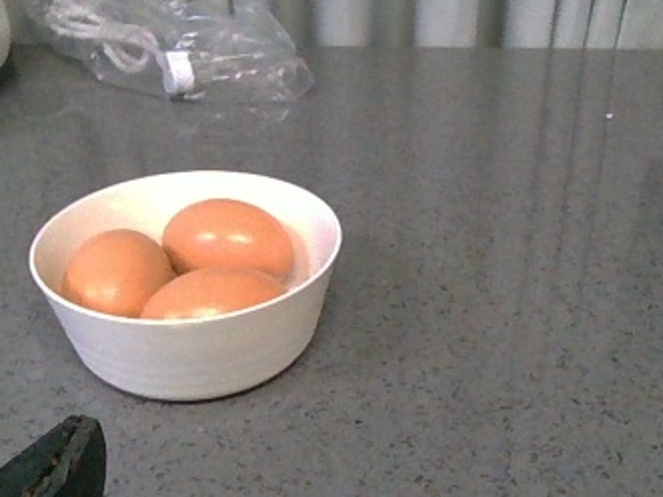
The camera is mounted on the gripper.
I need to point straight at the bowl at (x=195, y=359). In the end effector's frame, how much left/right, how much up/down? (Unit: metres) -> 0.061 metres left, 0.094 metres down
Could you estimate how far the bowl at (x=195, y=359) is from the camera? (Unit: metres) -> around 0.271 metres
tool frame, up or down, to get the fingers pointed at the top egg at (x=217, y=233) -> down
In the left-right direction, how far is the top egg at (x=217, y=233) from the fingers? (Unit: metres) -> 0.063 metres left
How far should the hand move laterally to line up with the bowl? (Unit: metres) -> 0.061 metres left
